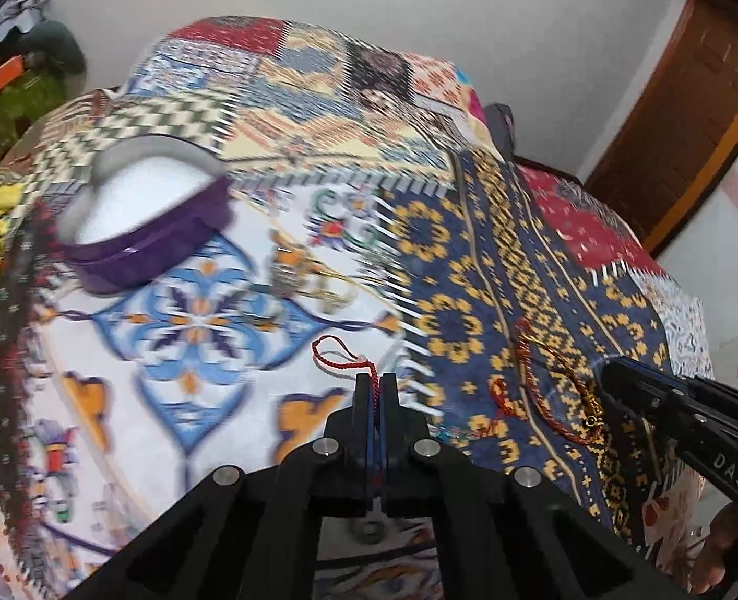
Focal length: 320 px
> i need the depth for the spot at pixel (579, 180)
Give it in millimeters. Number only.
1754
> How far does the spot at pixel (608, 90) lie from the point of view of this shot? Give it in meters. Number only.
1.163
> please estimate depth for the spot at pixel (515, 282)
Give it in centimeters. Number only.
20.6
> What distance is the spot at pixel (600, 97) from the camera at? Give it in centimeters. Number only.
122.0
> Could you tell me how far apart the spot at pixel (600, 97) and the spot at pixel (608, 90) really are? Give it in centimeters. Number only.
8.3
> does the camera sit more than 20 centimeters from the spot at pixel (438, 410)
Nope.
